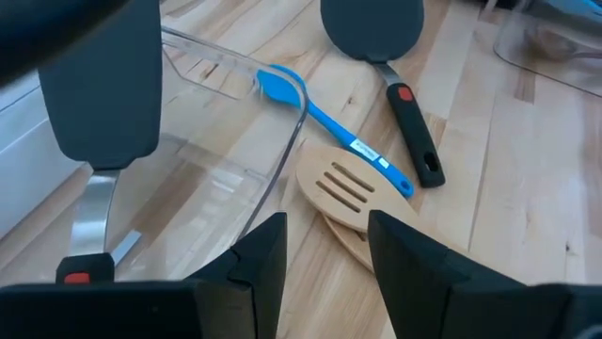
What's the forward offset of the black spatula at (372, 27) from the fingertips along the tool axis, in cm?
30.6cm
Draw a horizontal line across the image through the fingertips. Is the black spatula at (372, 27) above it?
yes
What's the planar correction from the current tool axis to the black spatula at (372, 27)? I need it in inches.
2.9in to the right, 3.7in up
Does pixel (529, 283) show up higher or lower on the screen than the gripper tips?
lower
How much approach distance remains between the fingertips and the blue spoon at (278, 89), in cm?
22.4cm
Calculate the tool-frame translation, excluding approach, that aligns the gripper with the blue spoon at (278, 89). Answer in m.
0.036m to the left, 0.028m up
